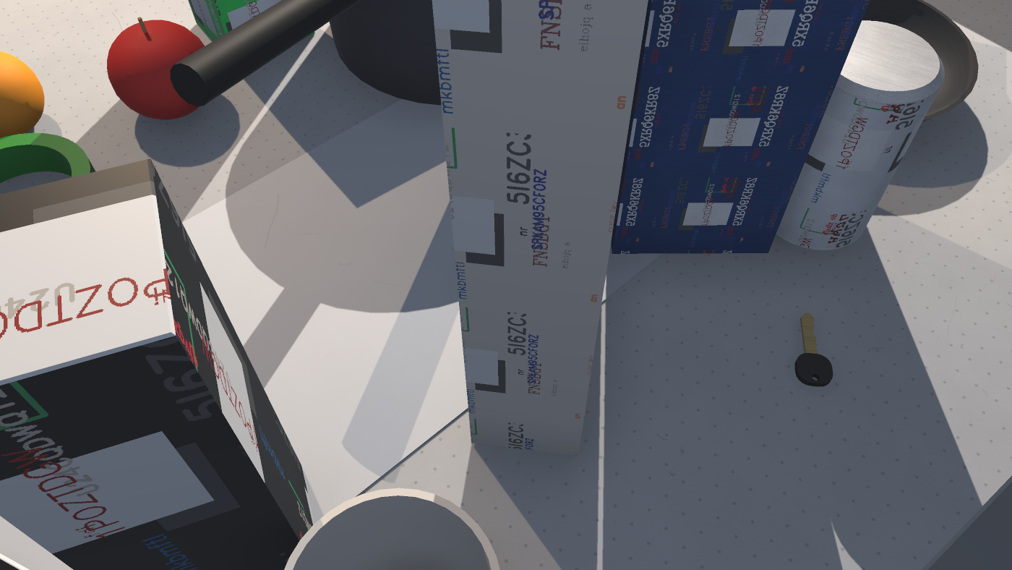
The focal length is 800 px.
[request] Given pixel <24, 275> and the key at pixel <812, 358>, return the one farther from the camera.
[reply] the key at pixel <812, 358>
[request] Where along the depth axis is the can at pixel <862, 136>, counting from the camera? No need to be exact.
[reply] around 414 millimetres
[request] How far is pixel <483, 563> from where the picture was taken? No need to be exact.
[reply] around 308 millimetres
[request] Who is nearer to the camera, pixel <103, 275> or pixel <220, 543>?
[reply] pixel <103, 275>
[request] How far is pixel <223, 426> from me, looking through this camera? No need to be exact.
[reply] around 236 millimetres
